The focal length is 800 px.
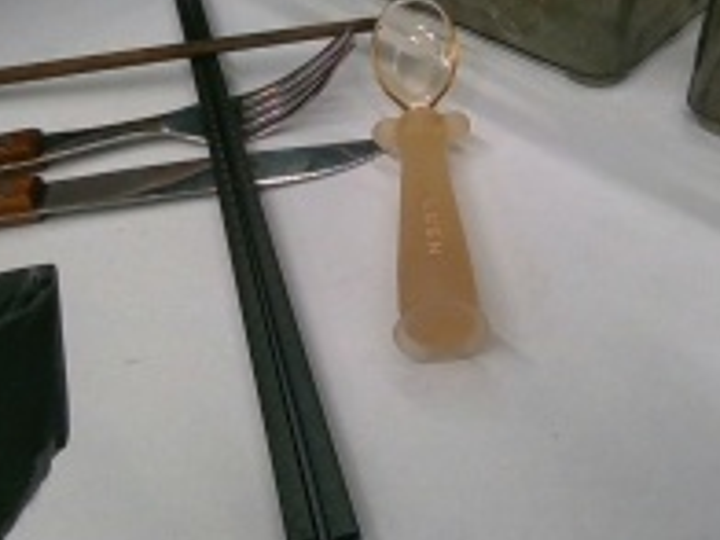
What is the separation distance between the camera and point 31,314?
3.15 inches

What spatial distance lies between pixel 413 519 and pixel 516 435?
0.028 m

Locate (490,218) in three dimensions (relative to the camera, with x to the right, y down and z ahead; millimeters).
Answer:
(34, -14, 211)

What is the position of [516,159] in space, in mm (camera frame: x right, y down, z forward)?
(44, -31, 224)

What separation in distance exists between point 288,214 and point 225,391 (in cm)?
5.8

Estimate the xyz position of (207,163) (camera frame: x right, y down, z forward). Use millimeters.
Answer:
(-45, -32, 237)

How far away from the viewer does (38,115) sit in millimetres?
273

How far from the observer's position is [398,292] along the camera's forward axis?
0.186 metres

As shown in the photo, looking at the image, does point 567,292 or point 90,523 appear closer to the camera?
point 90,523

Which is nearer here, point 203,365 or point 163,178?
point 203,365

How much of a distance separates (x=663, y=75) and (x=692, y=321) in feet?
0.303

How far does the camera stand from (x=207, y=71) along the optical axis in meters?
0.265

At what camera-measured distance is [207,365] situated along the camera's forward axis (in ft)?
0.628

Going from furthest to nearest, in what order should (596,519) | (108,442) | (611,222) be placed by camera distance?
(611,222), (108,442), (596,519)

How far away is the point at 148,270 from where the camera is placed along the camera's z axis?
0.215 meters

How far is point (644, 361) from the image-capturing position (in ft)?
0.576

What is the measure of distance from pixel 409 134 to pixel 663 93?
77 mm

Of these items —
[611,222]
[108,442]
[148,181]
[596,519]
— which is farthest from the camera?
[148,181]

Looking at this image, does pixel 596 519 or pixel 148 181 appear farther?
pixel 148 181

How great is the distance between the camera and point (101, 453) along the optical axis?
18.0 cm

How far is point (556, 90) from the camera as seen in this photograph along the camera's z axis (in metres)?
0.241

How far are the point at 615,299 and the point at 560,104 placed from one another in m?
0.074

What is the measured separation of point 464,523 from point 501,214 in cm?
8.5
